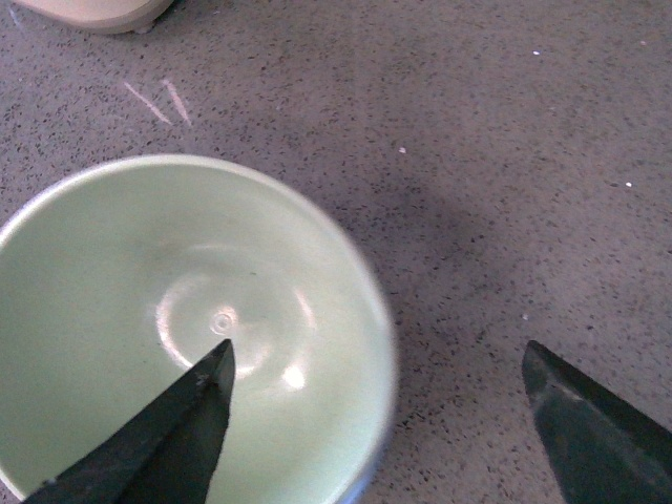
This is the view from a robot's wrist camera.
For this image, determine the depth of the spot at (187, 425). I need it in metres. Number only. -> 0.074
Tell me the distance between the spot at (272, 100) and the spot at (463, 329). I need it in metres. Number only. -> 0.163
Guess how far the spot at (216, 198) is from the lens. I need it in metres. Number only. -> 0.139
